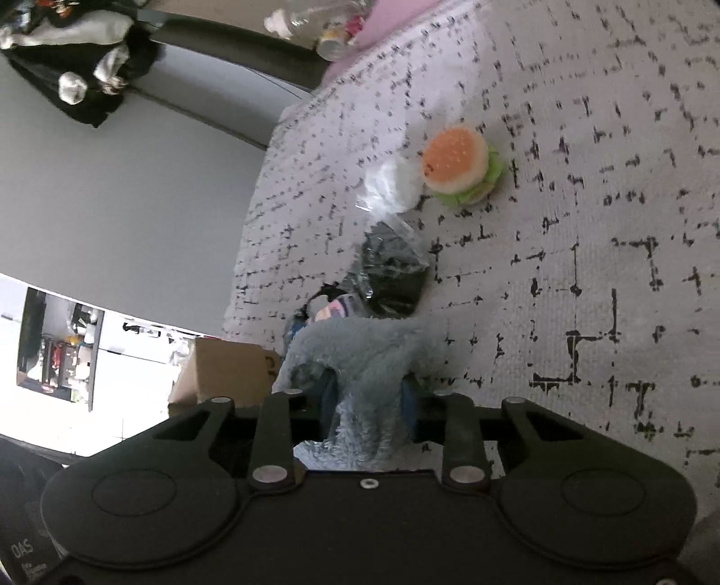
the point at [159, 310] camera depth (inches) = 46
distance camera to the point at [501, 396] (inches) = 6
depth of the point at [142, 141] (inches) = 42
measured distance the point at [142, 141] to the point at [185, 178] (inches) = 11
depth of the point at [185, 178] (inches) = 49
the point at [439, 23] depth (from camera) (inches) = 11
